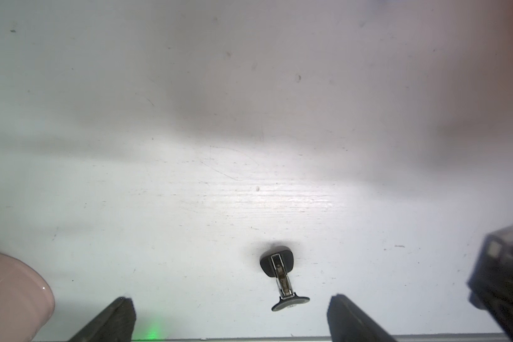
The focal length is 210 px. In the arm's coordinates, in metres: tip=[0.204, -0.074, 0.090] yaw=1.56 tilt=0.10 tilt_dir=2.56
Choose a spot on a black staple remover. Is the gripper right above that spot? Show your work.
Black staple remover: at (280, 277)
Where the gripper would land: (228, 212)
Error right in the image: about 0.045 m
Error up in the image: about -0.060 m
Image right, in the arm's axes = (cos(yaw), sin(yaw)) = (cos(1.56), sin(1.56)) = (0.011, 1.000)
Image up, in the arm's axes = (-sin(yaw), cos(yaw)) = (-1.000, 0.011)
Move = error right * image right + error up * image up = 0.045 * (0.011, 1.000) + (-0.060) * (-1.000, 0.011) = (0.060, 0.044) m
Goal = tip + move = (0.204, -0.074) + (0.060, 0.044) = (0.264, -0.030) m
Length of the move = sqrt(0.060^2 + 0.044^2) = 0.074 m
Lined up (within 0.02 m)? 0.074 >= 0.02, so no
